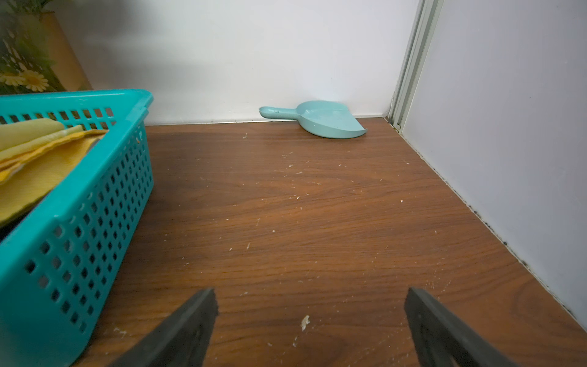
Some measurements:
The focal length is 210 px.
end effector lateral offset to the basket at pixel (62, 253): 14.1 cm to the left
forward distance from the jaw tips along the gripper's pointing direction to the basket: 2.8 cm
